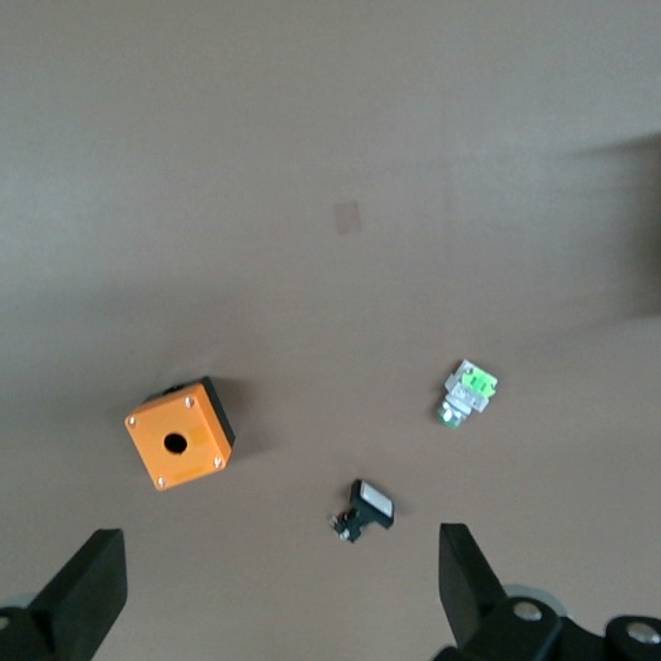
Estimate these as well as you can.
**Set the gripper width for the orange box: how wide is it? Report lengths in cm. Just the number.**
8.5

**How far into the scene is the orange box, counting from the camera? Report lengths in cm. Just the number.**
49.0

